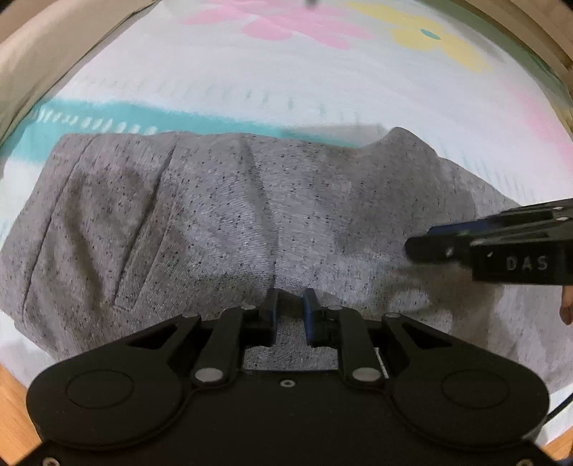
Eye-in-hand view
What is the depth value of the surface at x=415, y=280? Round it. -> 0.18 metres
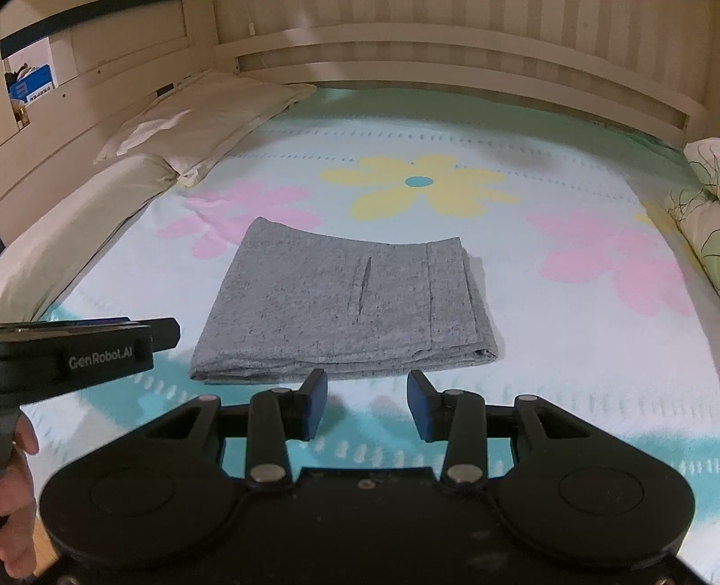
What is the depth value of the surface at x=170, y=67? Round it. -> 0.80 metres
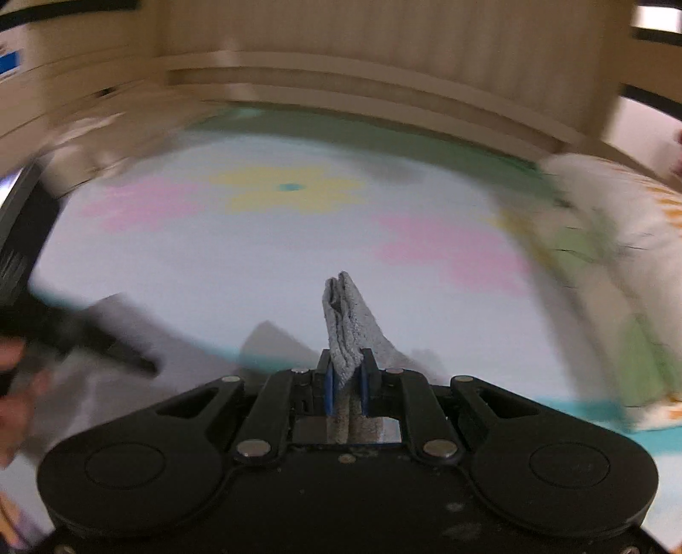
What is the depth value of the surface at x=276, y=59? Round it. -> 0.94 metres
